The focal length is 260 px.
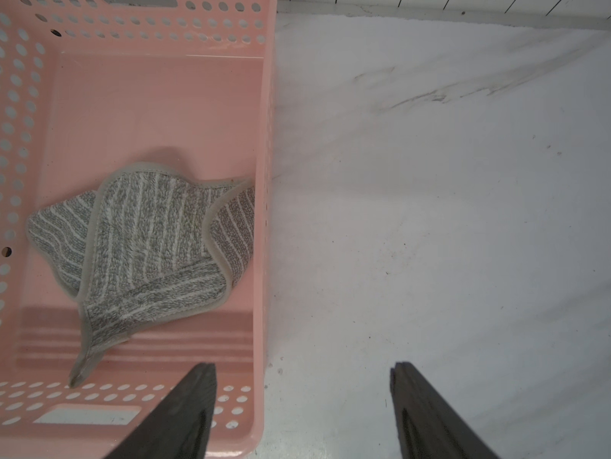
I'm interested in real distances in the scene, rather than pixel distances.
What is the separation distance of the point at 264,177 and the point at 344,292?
132mm

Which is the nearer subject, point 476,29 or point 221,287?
point 221,287

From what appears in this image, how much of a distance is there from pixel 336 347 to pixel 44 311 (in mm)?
282

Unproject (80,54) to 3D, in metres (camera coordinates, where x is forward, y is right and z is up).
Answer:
(0.285, -0.248, 0.180)

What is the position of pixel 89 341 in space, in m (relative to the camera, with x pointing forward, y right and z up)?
(0.233, -0.195, -0.094)

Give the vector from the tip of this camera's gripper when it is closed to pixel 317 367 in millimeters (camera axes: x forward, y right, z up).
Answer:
(147, 10, -70)

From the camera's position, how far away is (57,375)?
23.5 cm

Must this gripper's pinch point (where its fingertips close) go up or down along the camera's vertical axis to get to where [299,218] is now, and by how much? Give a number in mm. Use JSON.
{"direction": "up", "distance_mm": 61}

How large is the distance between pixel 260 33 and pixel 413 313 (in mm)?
303

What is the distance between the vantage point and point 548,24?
0.311 meters

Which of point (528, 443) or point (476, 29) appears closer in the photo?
point (528, 443)

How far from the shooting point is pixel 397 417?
0.093m

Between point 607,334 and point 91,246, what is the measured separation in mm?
501

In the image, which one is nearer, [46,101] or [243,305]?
[243,305]

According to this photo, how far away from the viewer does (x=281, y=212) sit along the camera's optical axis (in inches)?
10.36

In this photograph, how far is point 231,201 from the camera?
223 mm

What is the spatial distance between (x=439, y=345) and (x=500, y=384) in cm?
6.6

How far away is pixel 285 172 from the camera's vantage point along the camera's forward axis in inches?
10.61

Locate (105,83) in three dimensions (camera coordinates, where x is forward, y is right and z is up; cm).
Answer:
(28.0, -21.7, 14.7)

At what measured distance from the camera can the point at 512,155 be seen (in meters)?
0.278

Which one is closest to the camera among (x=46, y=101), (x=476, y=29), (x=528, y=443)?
(x=528, y=443)

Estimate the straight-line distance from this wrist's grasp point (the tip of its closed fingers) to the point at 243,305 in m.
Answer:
0.166

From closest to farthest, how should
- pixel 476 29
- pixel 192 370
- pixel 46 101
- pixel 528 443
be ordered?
1. pixel 192 370
2. pixel 528 443
3. pixel 46 101
4. pixel 476 29

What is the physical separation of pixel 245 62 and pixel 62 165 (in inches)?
8.52

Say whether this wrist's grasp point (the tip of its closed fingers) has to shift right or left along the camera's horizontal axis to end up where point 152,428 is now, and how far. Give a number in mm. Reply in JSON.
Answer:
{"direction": "left", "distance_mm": 39}

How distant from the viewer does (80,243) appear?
0.767 feet

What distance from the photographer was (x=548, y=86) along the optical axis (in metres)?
0.291
